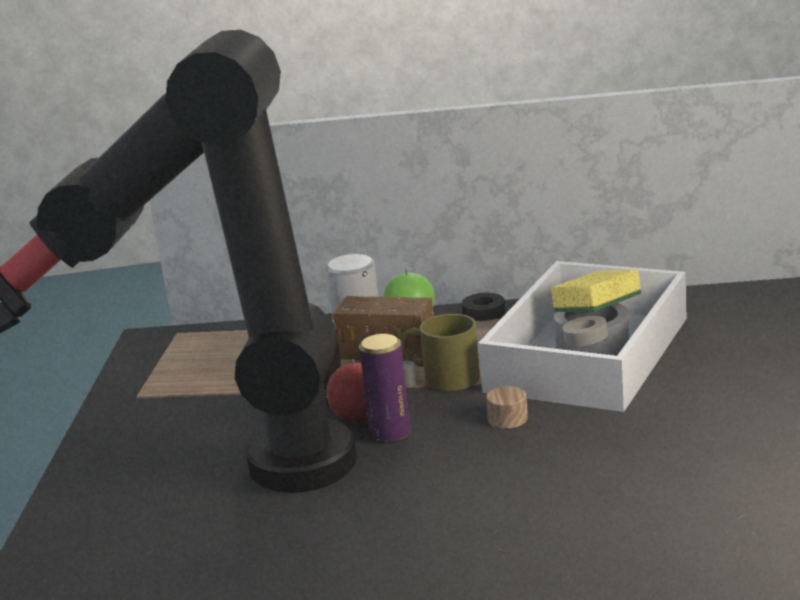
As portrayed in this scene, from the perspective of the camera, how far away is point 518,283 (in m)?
2.43

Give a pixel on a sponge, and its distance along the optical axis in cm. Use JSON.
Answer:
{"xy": [596, 291], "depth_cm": 181.9}

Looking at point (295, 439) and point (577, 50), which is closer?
point (295, 439)

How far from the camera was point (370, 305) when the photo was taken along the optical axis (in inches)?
75.44

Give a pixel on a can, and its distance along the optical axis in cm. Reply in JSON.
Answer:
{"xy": [384, 388], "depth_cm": 165.8}

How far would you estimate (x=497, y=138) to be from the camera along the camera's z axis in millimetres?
2320

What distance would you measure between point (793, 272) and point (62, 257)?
1363 millimetres

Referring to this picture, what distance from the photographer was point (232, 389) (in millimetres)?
1877

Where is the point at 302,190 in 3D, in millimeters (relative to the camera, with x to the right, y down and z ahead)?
(-176, -198, 2373)

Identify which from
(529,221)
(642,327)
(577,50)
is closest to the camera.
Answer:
(642,327)

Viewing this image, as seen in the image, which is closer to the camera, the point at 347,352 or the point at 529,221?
the point at 347,352

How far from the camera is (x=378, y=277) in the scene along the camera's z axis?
7.986 ft

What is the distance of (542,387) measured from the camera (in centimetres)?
174.9

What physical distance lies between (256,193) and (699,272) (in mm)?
1165

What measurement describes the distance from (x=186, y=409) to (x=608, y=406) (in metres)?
0.58

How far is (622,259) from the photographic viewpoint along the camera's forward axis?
240.1 centimetres

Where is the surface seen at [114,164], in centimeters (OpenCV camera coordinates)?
(-34.2, -16.2, 157.4)

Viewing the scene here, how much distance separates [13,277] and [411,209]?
0.89m

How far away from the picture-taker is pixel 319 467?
159.2cm
